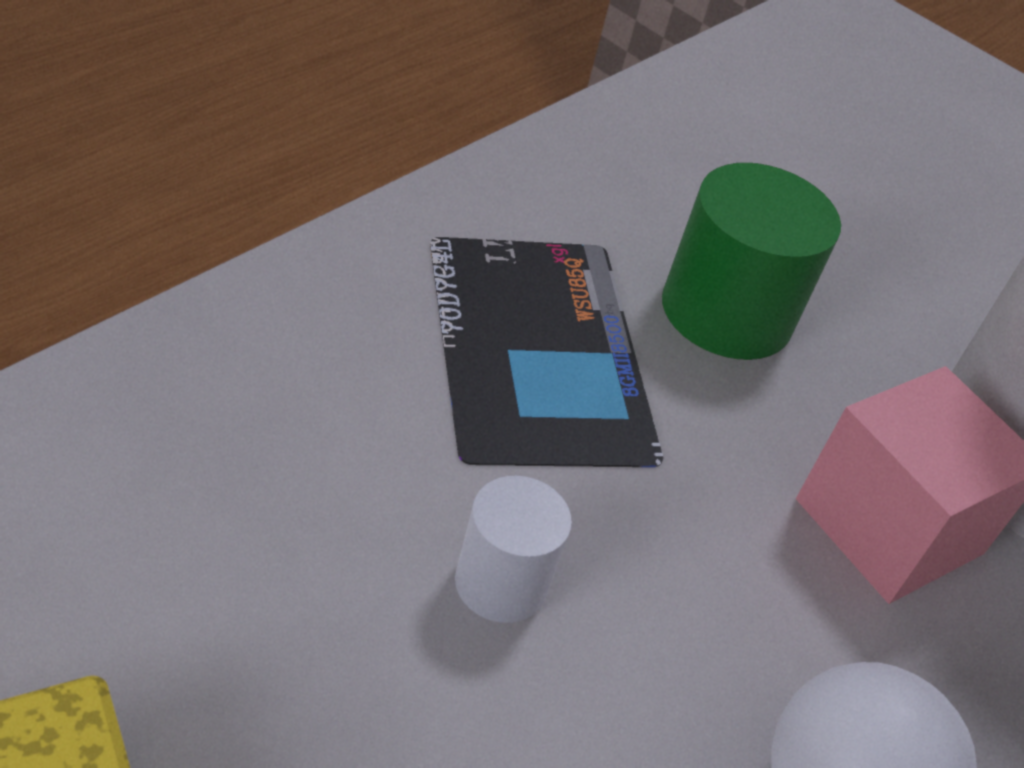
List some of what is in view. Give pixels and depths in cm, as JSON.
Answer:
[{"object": "card", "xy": [540, 356], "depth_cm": 34.7}, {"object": "block", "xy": [916, 482], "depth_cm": 29.1}]

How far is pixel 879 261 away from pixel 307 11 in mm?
1849

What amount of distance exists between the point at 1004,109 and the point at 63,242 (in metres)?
1.374

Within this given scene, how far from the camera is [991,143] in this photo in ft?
1.536

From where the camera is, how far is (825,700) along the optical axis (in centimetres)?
24.8

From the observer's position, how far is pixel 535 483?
28.3 centimetres

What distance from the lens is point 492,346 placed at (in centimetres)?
34.6

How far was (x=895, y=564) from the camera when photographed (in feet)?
0.999

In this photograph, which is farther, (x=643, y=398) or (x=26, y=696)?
(x=643, y=398)

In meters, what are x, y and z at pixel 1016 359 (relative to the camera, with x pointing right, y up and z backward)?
(0.127, 0.006, -0.321)

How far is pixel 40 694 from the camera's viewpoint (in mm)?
229

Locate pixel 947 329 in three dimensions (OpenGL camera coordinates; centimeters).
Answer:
(13.3, 1.7, -38.8)

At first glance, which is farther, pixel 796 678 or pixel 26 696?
pixel 796 678

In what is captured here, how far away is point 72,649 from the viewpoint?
0.263 m

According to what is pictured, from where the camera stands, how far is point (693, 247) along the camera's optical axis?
0.349 metres

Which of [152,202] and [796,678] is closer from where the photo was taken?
[796,678]

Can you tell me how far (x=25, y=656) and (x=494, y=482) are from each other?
10.4 centimetres
